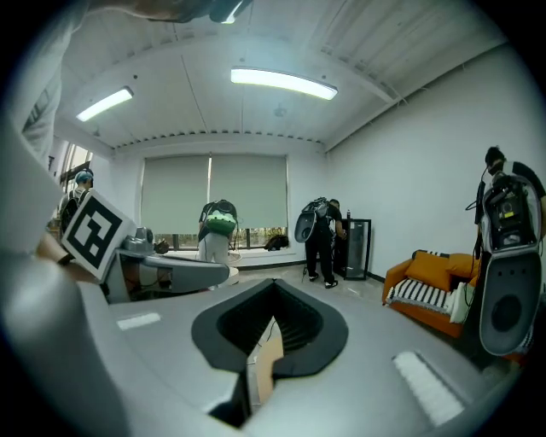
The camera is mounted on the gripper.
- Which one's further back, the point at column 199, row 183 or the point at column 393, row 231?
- the point at column 199, row 183
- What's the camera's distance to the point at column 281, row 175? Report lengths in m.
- roughly 2.81 meters
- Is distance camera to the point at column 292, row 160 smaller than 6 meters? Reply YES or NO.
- YES
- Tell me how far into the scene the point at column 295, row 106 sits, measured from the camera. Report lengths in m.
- roughly 1.65 meters
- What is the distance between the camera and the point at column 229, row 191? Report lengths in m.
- roughly 2.59 meters
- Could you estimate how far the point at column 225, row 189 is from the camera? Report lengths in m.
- roughly 2.57 meters
